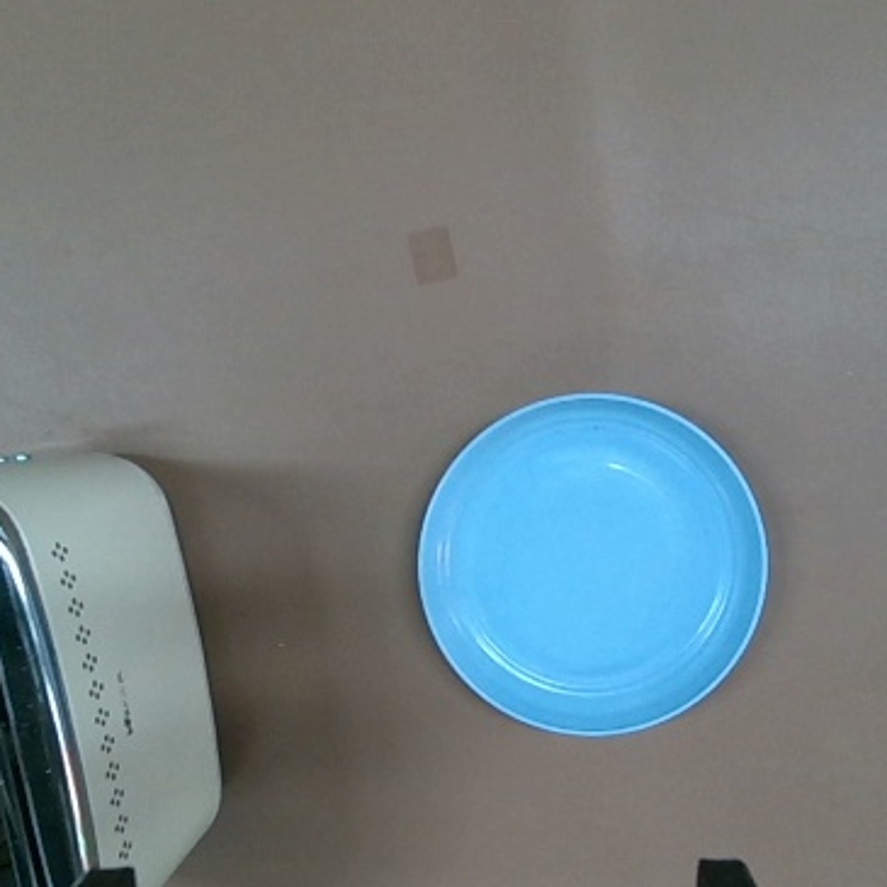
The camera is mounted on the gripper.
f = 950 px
width (the blue plate at (591, 560)): 199 millimetres.
nearest to cam (the toaster at (3, 596)|the blue plate at (591, 560)): The toaster.
